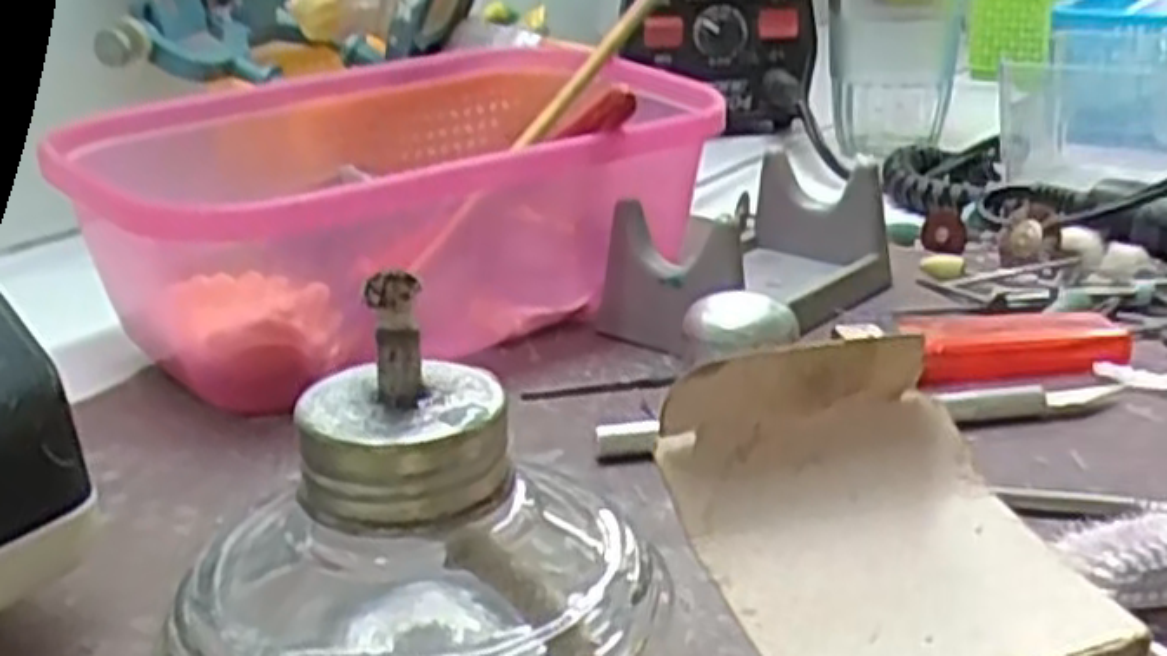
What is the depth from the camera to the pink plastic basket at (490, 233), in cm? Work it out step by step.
Opposite edges: (81, 233), (724, 121)
Actual size across the view ≈ 20.6 cm
Apparent size = √((724 − 81)² + (233 − 121)²) = 653 px
Focal length ≈ 1210 px
Distance from the camera = focal length × actual size ÷ apparent size = 1210 × 20.6 ÷ 653 = 38.2 cm
